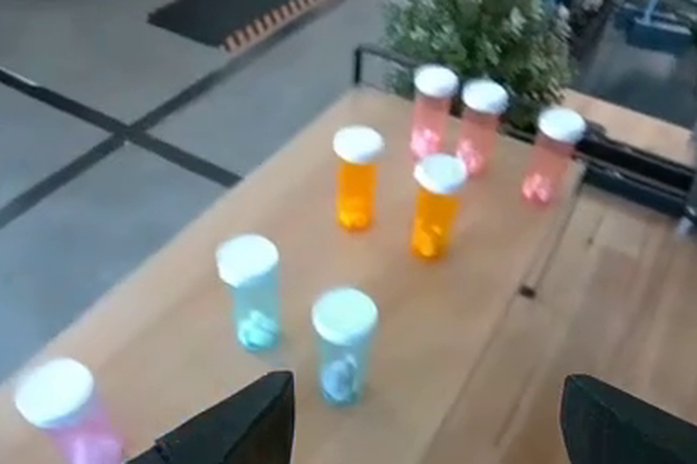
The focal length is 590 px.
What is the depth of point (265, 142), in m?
2.043
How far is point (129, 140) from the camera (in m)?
1.998
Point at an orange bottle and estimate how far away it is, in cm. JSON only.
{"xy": [356, 140], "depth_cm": 33.3}
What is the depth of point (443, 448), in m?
0.440
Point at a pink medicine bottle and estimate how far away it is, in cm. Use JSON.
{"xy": [438, 84], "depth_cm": 38.7}
